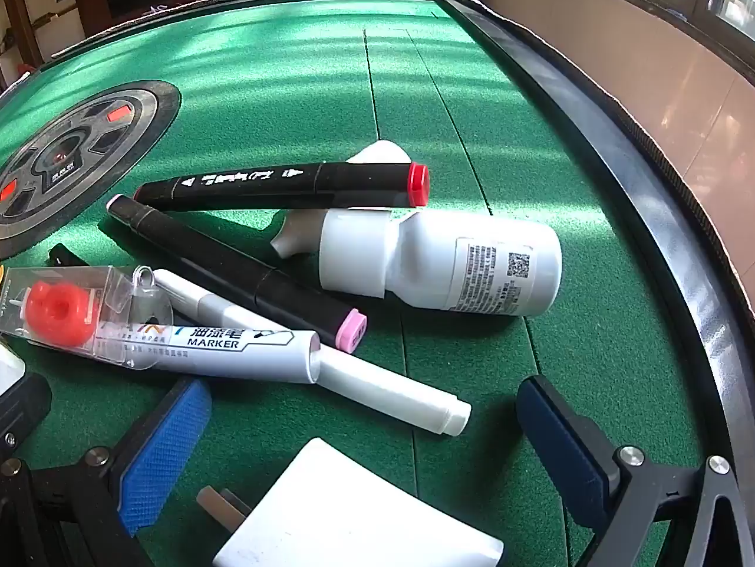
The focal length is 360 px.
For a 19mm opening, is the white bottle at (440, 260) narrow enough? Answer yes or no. no
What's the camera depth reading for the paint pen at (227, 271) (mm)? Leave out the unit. 126
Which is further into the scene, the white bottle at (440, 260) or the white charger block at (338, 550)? white bottle
